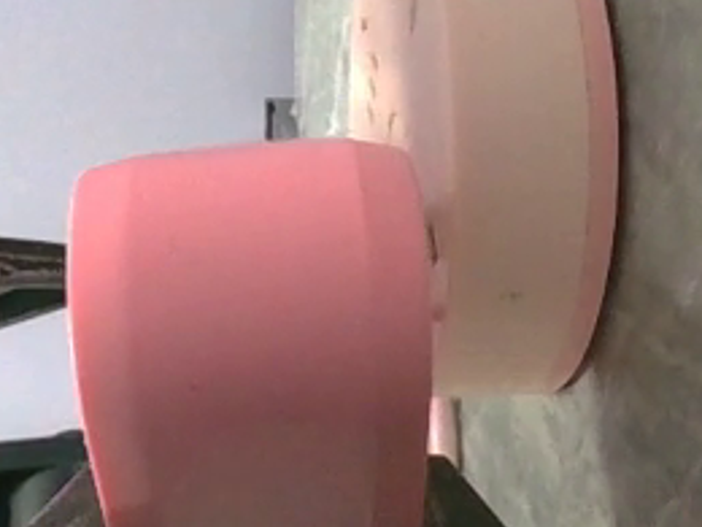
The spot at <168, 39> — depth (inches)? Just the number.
25.9
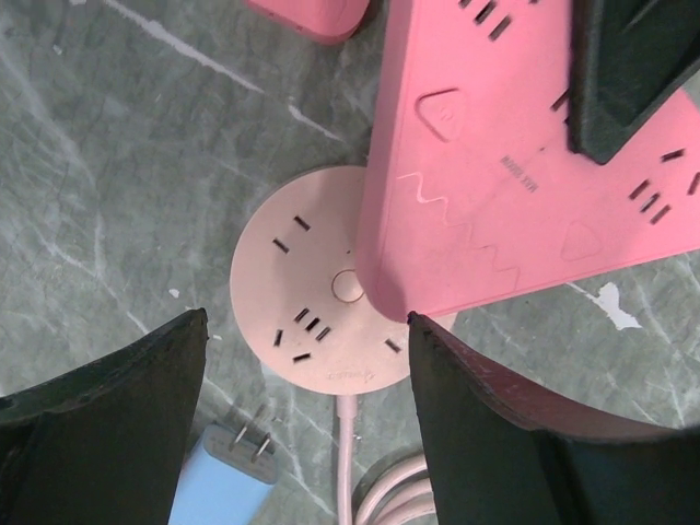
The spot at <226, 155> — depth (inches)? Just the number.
8.3
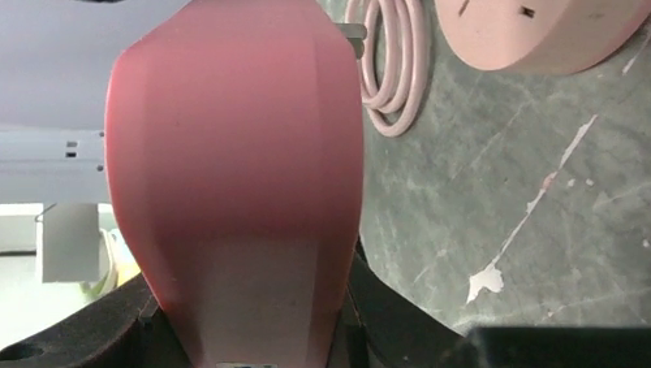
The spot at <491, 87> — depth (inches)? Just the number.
9.9
